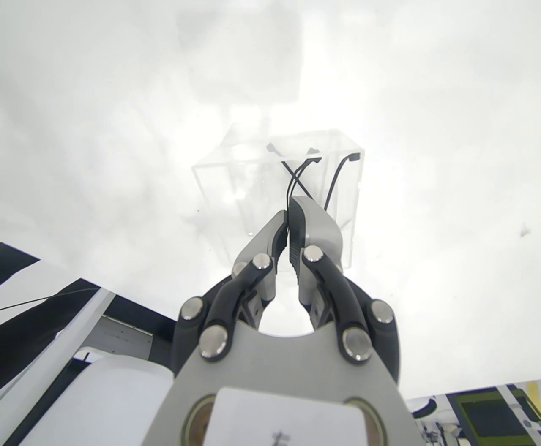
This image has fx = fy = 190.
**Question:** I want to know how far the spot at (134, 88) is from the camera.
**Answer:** approximately 4.7 inches

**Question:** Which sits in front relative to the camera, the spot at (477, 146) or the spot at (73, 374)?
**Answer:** the spot at (477, 146)

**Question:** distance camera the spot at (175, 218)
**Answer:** approximately 6.8 inches

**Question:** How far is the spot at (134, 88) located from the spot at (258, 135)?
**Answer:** approximately 3.2 inches

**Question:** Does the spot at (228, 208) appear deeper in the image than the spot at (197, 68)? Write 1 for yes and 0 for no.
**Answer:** 1

